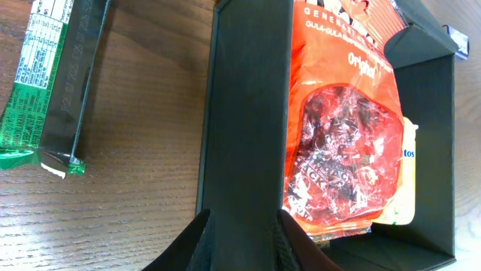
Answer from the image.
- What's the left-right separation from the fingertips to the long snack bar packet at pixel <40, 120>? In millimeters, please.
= left by 91
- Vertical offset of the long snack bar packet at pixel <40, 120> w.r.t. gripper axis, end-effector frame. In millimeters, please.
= up by 30
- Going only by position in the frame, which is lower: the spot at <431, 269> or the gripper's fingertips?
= the spot at <431, 269>
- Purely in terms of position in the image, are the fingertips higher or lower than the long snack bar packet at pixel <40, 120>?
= lower
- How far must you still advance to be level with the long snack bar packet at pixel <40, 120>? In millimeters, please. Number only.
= 31
